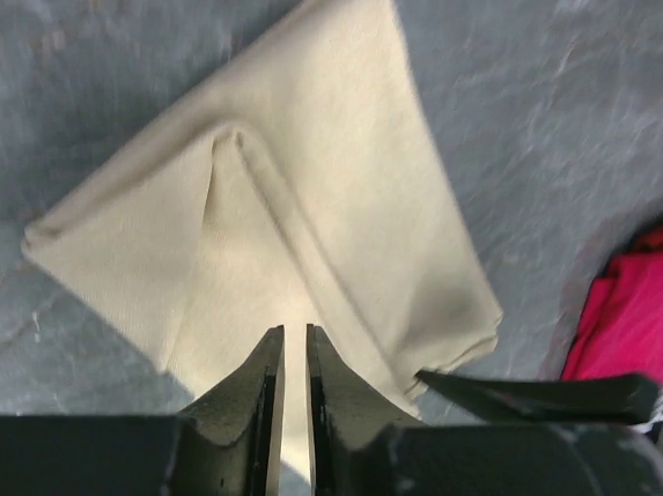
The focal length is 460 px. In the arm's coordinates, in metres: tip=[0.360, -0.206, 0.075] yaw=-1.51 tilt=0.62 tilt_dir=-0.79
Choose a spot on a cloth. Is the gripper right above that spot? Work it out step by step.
Cloth: at (620, 330)
Going straight down, the gripper lands at: (233, 270)
Error right in the picture ~ 0.350 m
Error up in the picture ~ -0.141 m
Picture right, in the arm's axes = (cos(yaw), sin(yaw)) = (cos(-1.51), sin(-1.51)) = (0.061, -0.998)
Picture up, in the arm's axes = (-sin(yaw), cos(yaw)) = (0.998, 0.061)
Move = error right * picture right + error up * picture up = 0.350 * (0.061, -0.998) + (-0.141) * (0.998, 0.061) = (-0.119, -0.358) m
Goal = tip + move = (0.360, -0.206) + (-0.119, -0.358) = (0.241, -0.564) m
Distance to move = sqrt((-0.119)**2 + (-0.358)**2) = 0.377 m
Lined up (within 0.02 m)? 0.377 >= 0.02, so no
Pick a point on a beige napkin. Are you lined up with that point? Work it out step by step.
Beige napkin: at (286, 199)
Going straight down, the gripper lands at: (233, 270)
Error right in the picture ~ 0.023 m
Error up in the picture ~ 0.029 m
Picture right, in the arm's axes = (cos(yaw), sin(yaw)) = (cos(-1.51), sin(-1.51)) = (0.061, -0.998)
Picture up, in the arm's axes = (-sin(yaw), cos(yaw)) = (0.998, 0.061)
Move = error right * picture right + error up * picture up = 0.023 * (0.061, -0.998) + 0.029 * (0.998, 0.061) = (0.030, -0.021) m
Goal = tip + move = (0.360, -0.206) + (0.030, -0.021) = (0.390, -0.227) m
Distance to move = sqrt(0.030**2 + (-0.021)**2) = 0.037 m
Lined up (within 0.02 m)? 0.037 >= 0.02, so no
